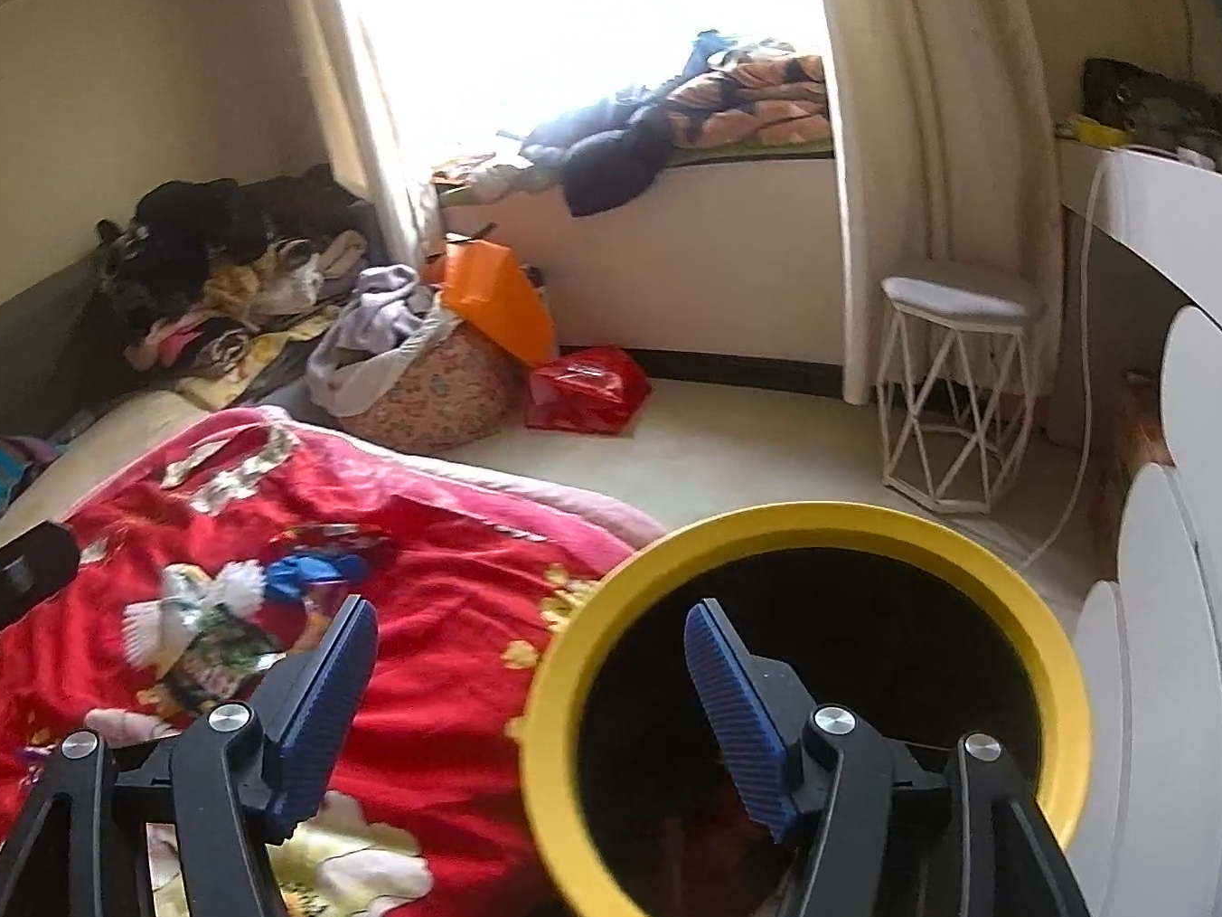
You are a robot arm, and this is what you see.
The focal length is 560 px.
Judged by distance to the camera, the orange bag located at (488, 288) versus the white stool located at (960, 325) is farther.
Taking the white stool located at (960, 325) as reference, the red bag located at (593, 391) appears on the left side in the photo.
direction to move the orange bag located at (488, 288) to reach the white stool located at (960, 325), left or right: right
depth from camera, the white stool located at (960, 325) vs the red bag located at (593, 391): closer
